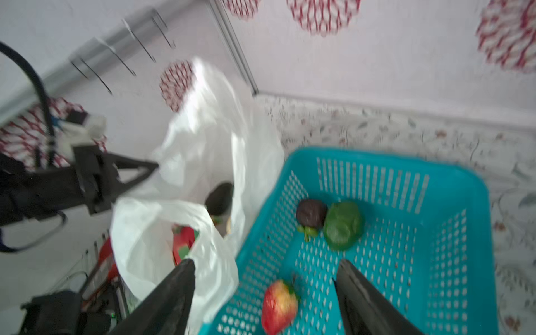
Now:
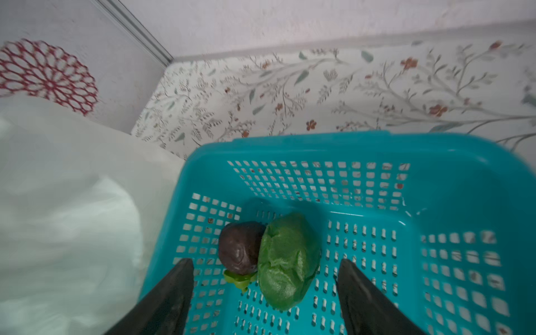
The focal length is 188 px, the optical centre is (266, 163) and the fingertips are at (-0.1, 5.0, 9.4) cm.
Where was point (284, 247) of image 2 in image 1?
[346, 211]
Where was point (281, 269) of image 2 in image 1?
[343, 221]
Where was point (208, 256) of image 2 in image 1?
[289, 213]
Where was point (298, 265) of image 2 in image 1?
[354, 223]
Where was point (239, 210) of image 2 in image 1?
[307, 195]
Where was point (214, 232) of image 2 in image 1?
[294, 201]
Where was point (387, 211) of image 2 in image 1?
[412, 214]
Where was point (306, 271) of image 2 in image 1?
[358, 229]
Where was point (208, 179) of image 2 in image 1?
[300, 166]
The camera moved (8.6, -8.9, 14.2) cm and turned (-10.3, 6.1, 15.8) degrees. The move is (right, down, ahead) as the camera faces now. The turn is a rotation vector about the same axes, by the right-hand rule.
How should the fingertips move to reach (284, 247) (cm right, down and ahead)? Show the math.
Same point in image 1: (346, 211)
Lens distortion: small
Corrected for the turn = (346, 211) rotated by (10.3, -6.1, -15.8) degrees = (327, 156)
Shift in y = 156 - 247 = -91 px
Pixels from centre = 156 - 163 = -7 px
Depth = (focal length · move down - pixels from centre · move ahead) / shift = (188 · (-8.9) - (-7) · 14.2) / (-91) = (-1673.2 - (-99.4)) / (-91) = -1573.8 / (-91) = 17.3 cm
Right of the camera ≈ 1.7 cm
Down from the camera ≈ 7.3 cm
Offset = (right, down, depth) - fingertips = (1.7, 7.3, 17.3) - (-0.1, 5.0, 9.4) = (1.8, 2.3, 7.9) cm
Would closing now pinch that exact spot? no
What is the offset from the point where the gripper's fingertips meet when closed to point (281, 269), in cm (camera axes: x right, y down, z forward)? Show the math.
Same point in image 1: (343, 221)
Lens distortion: small
Corrected for the turn = (343, 221) rotated by (10.3, -6.1, -15.8) degrees = (326, 166)
Shift in y = 166 - 269 = -103 px
Pixels from centre = 166 - 163 = 3 px
Depth = (focal length · move down - pixels from centre · move ahead) / shift = (188 · (-8.9) - 3 · 14.2) / (-103) = (-1673.2 - 42.6) / (-103) = -1715.8 / (-103) = 16.7 cm
Right of the camera ≈ 1.4 cm
Down from the camera ≈ 8.9 cm
Offset = (right, down, depth) - fingertips = (1.4, 8.9, 16.7) - (-0.1, 5.0, 9.4) = (1.5, 3.9, 7.3) cm
Would closing now pinch that exact spot? no
